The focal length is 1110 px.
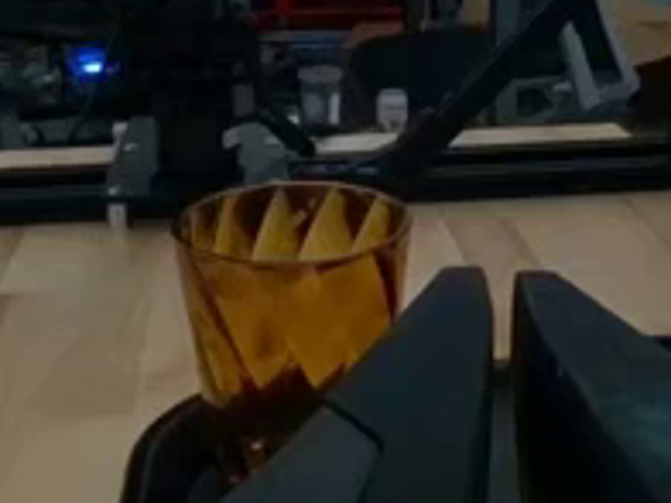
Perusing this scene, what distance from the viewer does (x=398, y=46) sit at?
248.3 centimetres

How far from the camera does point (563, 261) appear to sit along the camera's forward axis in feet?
2.207

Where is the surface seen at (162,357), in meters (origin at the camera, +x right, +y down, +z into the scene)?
(-0.086, 0.052, 0.573)

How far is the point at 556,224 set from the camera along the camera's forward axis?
0.728 metres

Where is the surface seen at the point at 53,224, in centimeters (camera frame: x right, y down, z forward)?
(-18.6, -2.0, 75.3)

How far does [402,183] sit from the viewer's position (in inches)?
30.88

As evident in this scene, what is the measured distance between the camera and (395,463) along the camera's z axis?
0.069 metres

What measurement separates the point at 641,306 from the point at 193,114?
0.323 meters

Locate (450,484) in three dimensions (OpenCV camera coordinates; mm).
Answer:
(7, 14, 67)

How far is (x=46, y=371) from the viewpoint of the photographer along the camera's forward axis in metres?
0.562

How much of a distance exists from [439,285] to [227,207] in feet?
1.096

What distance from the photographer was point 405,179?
2.572 ft

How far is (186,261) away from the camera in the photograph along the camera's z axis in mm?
398

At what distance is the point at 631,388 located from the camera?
0.260 feet
